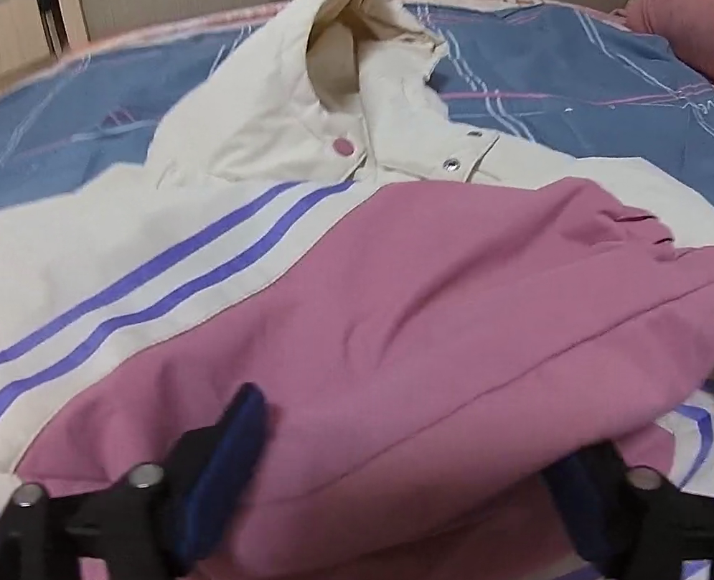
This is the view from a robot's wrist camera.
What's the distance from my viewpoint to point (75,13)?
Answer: 68.5 centimeters
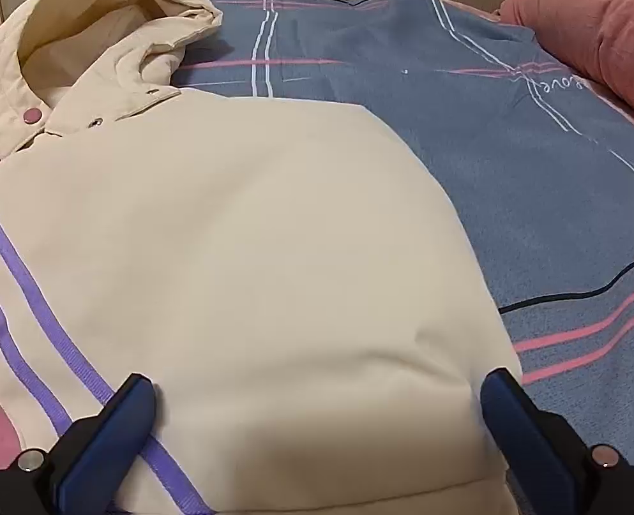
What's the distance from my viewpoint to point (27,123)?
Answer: 22.0 centimeters
